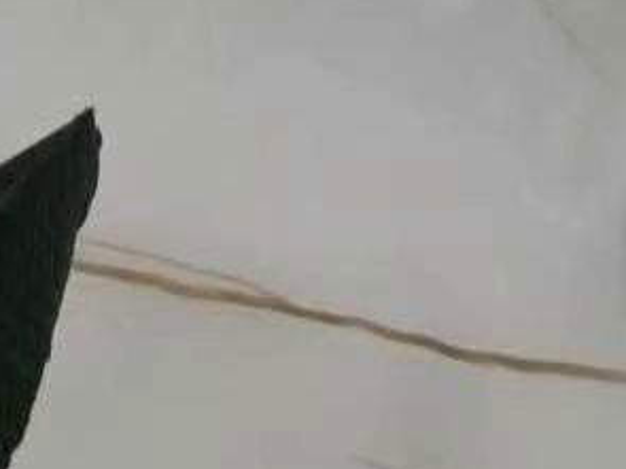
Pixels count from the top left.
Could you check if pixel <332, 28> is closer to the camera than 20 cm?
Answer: No
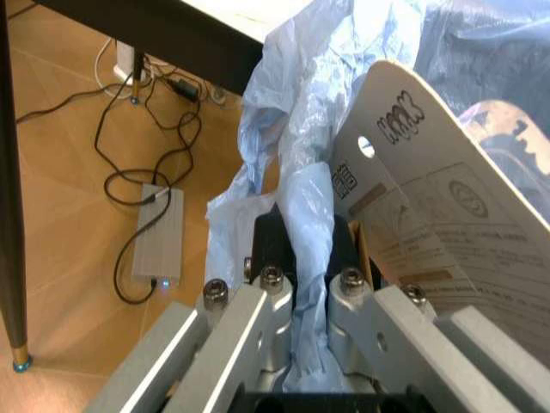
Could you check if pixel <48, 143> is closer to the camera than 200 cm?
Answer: Yes
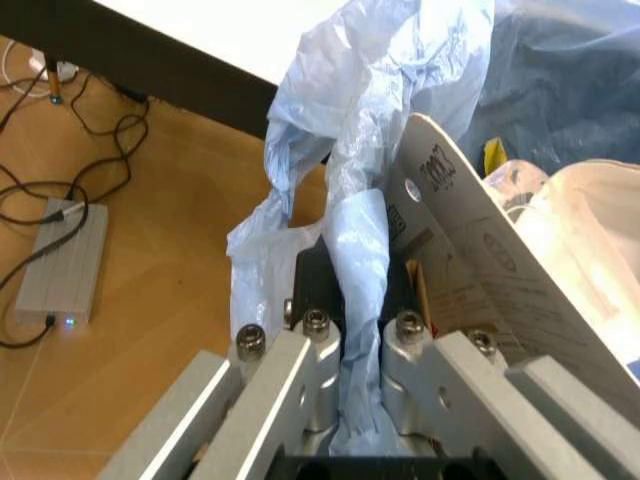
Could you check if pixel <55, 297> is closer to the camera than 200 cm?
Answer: Yes
